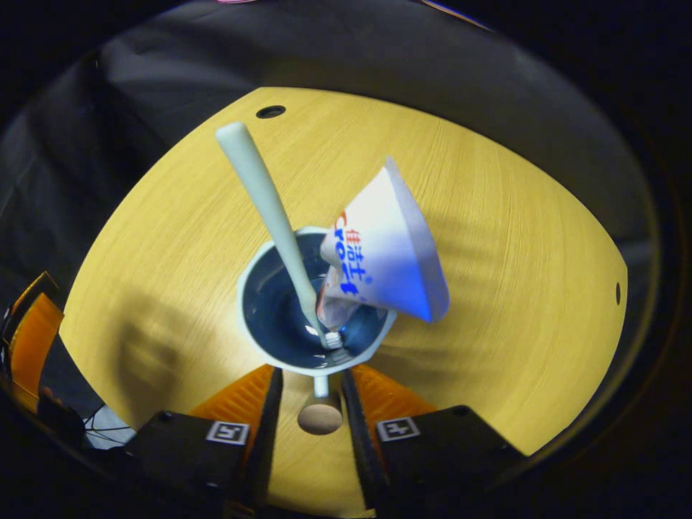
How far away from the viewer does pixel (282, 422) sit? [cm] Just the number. 16.9
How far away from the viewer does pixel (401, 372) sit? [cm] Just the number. 19.6
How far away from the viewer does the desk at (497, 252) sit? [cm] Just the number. 24.6
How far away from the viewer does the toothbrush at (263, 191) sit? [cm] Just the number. 7.7
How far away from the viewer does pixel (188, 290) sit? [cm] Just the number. 21.3
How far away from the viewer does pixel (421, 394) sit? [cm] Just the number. 18.7
